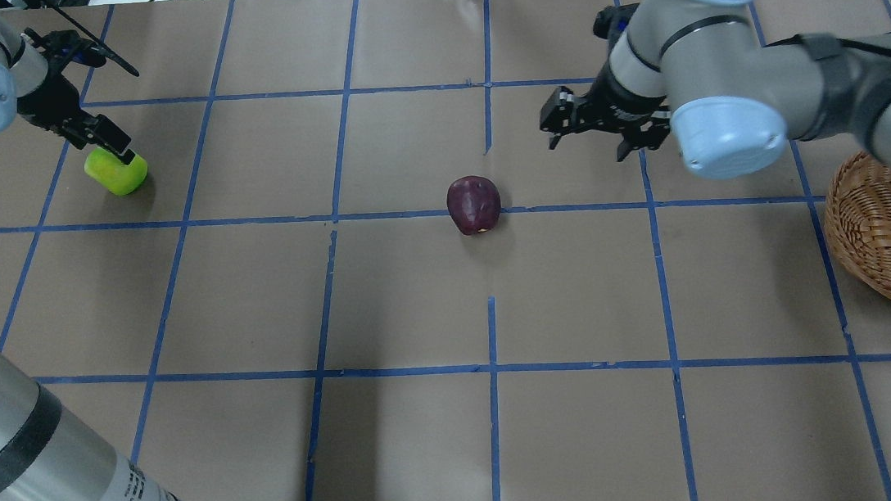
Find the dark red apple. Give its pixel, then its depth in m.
(473, 202), 0.816 m
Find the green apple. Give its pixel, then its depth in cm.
(104, 168), 86.6 cm
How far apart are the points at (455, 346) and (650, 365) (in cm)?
26.7
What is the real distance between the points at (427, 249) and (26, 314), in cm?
60.9
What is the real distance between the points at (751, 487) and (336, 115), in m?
0.82
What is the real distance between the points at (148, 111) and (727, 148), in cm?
96.2
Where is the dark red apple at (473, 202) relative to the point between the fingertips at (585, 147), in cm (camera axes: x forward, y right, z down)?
7.4, -14.6, 6.9
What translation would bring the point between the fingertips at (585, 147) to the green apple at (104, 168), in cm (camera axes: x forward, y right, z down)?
12.4, -70.6, 1.5
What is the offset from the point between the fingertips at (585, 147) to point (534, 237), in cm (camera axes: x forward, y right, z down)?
12.0, -5.5, 12.1
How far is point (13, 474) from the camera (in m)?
0.36
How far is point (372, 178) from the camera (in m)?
0.92
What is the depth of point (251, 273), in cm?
86.4
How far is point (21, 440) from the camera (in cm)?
36.0
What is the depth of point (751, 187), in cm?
87.3
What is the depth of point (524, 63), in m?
1.00
